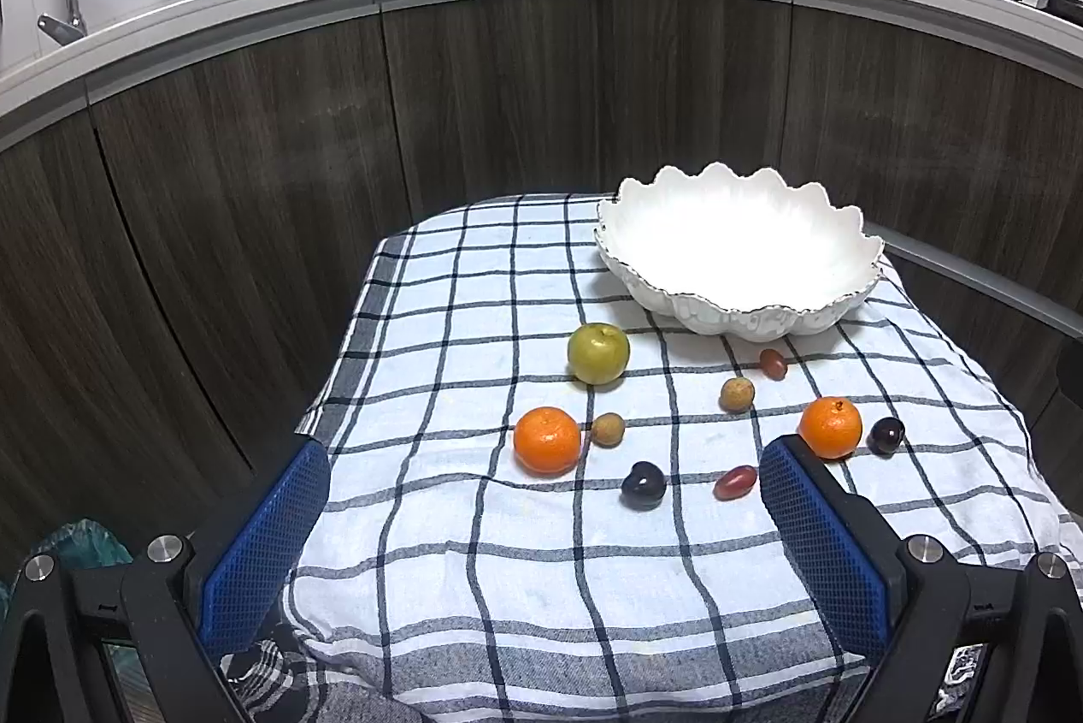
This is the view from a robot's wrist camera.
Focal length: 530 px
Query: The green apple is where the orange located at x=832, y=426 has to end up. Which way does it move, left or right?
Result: left
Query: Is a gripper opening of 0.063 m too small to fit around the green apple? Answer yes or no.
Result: No
